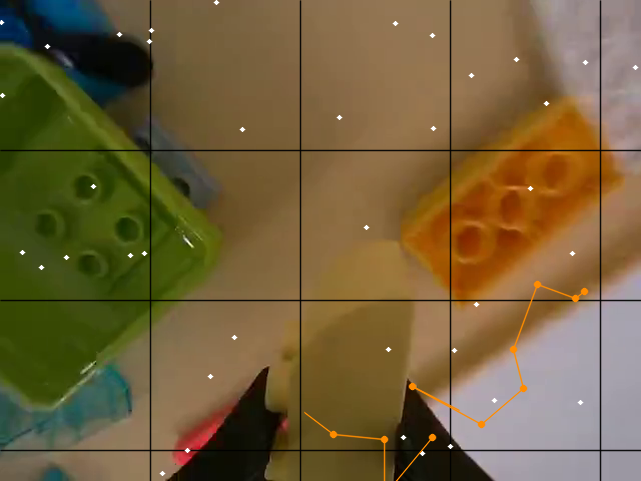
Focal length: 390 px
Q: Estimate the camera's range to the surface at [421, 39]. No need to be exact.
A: 121 mm
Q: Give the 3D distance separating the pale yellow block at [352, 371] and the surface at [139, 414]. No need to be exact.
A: 122 mm
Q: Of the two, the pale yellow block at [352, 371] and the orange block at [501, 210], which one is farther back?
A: the orange block
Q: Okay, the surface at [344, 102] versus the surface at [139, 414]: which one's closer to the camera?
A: the surface at [344, 102]
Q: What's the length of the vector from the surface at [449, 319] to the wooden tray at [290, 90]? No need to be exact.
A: 96 mm
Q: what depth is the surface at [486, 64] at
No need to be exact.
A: 123 mm
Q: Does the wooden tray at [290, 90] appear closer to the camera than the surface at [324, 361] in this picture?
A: nope
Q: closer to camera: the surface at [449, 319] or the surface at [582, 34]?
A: the surface at [582, 34]
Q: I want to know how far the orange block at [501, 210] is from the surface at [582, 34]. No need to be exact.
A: 54 mm
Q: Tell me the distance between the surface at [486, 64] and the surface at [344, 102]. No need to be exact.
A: 47 mm
